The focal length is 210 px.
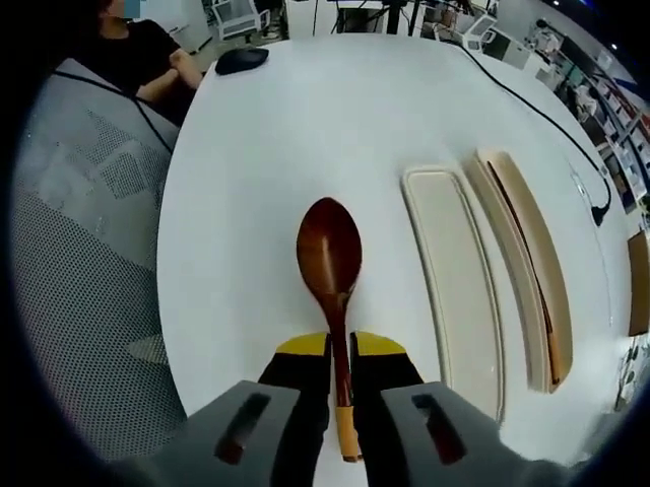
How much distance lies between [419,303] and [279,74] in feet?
1.05

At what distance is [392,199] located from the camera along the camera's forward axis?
154mm

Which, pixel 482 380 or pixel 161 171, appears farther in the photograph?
pixel 161 171

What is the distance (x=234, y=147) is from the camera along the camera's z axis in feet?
0.58

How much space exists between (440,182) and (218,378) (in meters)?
0.23

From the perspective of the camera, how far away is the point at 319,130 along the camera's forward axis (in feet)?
0.59

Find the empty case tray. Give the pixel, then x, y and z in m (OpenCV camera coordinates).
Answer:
(455,274), at (0.084, 0.026, 0.132)

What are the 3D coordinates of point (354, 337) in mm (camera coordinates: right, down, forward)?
(9, 49, 96)

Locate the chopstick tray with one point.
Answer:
[530,266]

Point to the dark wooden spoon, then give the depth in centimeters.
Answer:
(331,266), 12.8 centimeters

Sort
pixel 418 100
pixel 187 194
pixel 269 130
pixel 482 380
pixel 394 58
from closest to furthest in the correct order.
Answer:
pixel 482 380, pixel 187 194, pixel 269 130, pixel 418 100, pixel 394 58

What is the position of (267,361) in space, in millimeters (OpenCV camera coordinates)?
(-43, 79, 114)

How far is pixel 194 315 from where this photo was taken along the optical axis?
12.4 centimetres

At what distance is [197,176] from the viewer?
167mm

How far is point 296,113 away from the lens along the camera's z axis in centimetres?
19.2

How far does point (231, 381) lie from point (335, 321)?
0.09m

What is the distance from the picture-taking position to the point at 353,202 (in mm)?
153

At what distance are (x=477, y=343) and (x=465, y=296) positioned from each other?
37 mm

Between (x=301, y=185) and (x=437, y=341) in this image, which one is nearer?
(x=437, y=341)

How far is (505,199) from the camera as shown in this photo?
151 mm
